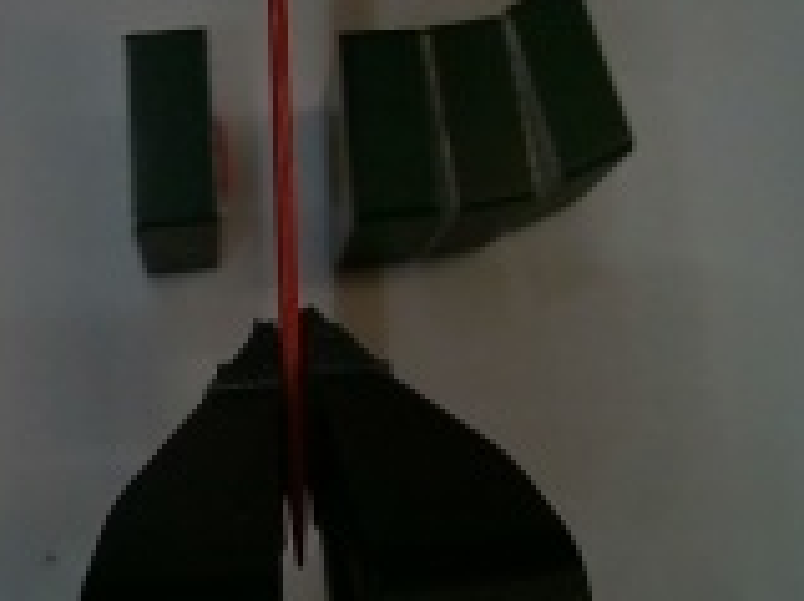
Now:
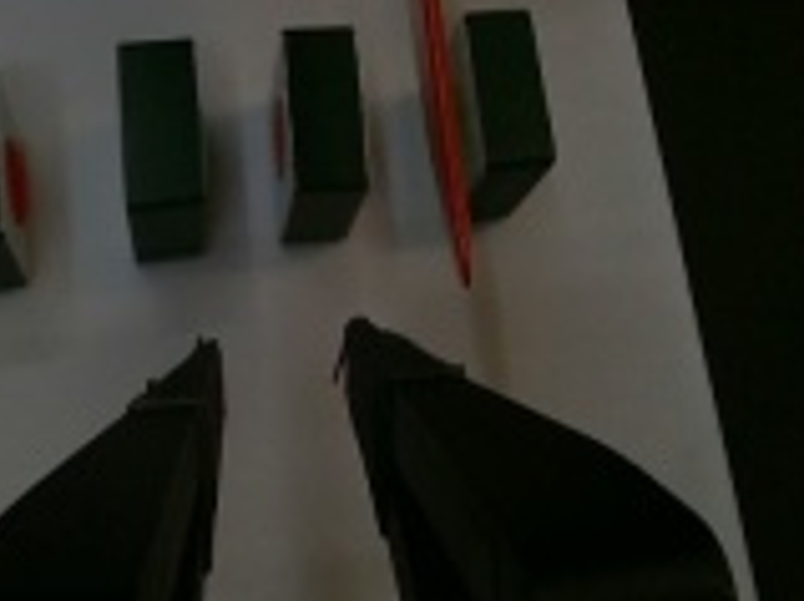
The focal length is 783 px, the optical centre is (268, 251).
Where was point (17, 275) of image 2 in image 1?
[212, 256]
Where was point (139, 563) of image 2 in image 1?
on the gripper
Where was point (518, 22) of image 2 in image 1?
moved
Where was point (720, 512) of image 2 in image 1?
out of view
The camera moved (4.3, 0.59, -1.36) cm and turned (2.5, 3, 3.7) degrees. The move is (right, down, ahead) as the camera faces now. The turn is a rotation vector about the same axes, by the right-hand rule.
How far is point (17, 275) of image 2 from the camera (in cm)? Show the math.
Same point in image 1: (212, 256)
Lens distortion: small
Without the rotation = (212, 256) rotated by (-2.5, -3, -3.7) degrees = (172, 295)
Disparity in x = 172 - 17 = 155 px
Pixels from centre = 172 - 268 = -96 px
Depth = (focal length * move right - pixels from centre * move ahead) / disparity = (783 * 4.3 - (-96) * (-1.36)) / 155 = (3366.9 - 130.56) / 155 = 3236.34 / 155 = 20.9 cm
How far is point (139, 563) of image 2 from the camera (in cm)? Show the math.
Same point in image 1: it moves with the camera, so can't triangulate
Estimated depth ≈ 7.7 cm
